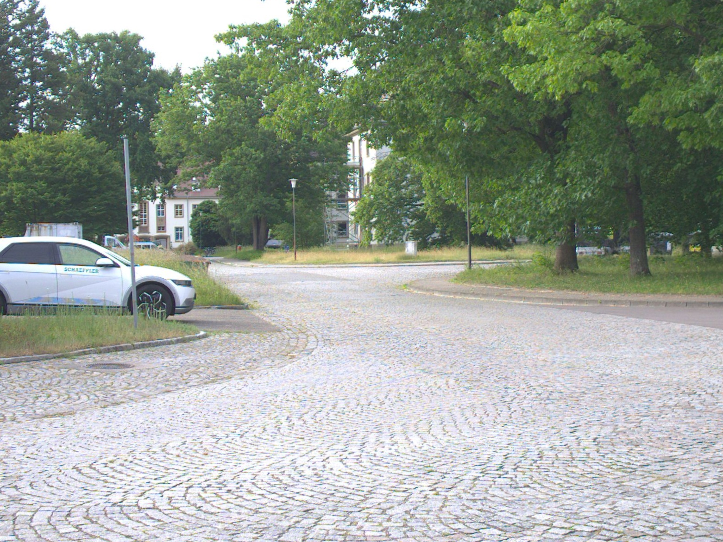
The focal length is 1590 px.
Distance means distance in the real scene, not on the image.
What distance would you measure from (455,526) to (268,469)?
227 centimetres

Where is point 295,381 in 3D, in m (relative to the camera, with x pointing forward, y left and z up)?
(17.84, 0.74, -1.24)

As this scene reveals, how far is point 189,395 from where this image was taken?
17256mm

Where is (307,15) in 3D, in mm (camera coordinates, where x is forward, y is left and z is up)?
(46541, 1595, 7440)

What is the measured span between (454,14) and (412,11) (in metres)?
3.16

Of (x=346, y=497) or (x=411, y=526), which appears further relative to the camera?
(x=346, y=497)

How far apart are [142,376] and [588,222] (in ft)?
96.8

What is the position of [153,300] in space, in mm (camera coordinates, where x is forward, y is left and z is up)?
(28823, 3794, -538)

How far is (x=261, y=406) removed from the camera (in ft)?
48.0

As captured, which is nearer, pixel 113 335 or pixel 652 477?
pixel 652 477

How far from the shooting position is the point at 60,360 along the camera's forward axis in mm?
21065

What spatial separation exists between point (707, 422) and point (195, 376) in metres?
8.29

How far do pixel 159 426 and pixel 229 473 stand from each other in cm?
328

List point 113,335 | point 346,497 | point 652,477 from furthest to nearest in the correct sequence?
point 113,335 > point 652,477 > point 346,497

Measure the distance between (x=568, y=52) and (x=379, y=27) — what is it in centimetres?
1557

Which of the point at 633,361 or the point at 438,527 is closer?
the point at 438,527

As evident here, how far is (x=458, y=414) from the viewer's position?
44.2 feet

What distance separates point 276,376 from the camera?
62.6 ft

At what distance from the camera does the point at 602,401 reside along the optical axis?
1432 centimetres

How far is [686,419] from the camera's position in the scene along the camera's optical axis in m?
13.0

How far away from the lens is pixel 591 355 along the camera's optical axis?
2030 centimetres

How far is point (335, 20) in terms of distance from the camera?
40.9 meters

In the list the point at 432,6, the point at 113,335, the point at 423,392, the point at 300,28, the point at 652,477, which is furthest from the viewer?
the point at 300,28
